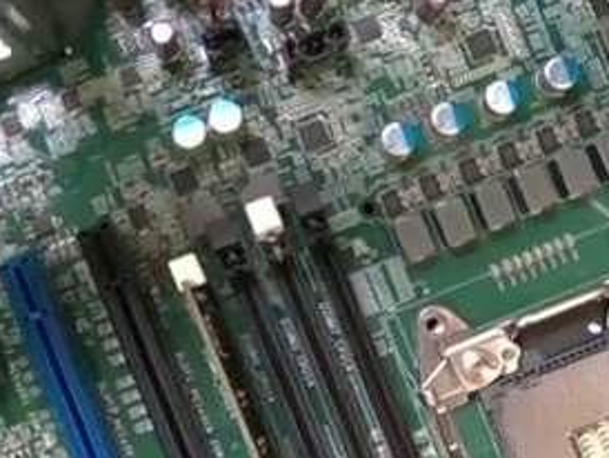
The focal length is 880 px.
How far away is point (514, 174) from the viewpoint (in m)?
0.212

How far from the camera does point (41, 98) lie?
0.217 meters

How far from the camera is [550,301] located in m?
0.216

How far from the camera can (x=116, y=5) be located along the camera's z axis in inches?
8.54

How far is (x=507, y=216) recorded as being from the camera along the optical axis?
21.1 cm

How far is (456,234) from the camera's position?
0.689 ft

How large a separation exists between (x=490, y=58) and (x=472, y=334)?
6.8 cm

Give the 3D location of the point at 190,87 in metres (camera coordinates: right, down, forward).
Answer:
(-0.028, -0.035, 0.218)

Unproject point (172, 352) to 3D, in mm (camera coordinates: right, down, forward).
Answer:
(-33, 30, 213)

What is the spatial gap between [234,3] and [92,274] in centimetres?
7.5

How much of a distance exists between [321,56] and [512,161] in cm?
5.3

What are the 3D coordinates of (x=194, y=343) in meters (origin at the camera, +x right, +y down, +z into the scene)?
(-0.027, 0.028, 0.213)

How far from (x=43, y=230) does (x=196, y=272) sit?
4.6 cm

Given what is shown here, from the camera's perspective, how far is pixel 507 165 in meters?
0.218

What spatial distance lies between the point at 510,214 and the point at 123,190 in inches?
3.69

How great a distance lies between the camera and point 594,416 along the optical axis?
0.699 ft

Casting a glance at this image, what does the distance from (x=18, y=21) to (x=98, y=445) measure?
0.319ft

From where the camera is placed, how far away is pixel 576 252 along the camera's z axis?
218 mm
